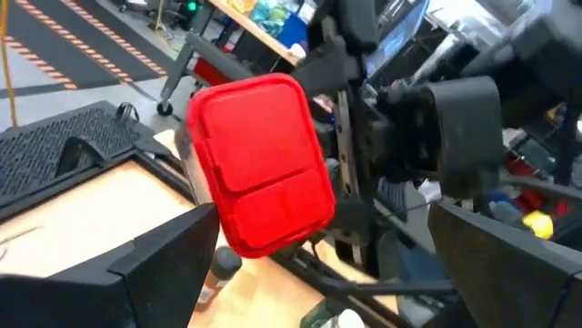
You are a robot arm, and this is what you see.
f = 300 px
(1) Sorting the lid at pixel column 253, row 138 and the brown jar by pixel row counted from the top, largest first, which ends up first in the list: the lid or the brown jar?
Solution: the brown jar
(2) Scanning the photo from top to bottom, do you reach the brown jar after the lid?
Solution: yes
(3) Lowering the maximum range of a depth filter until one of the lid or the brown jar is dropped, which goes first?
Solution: the brown jar
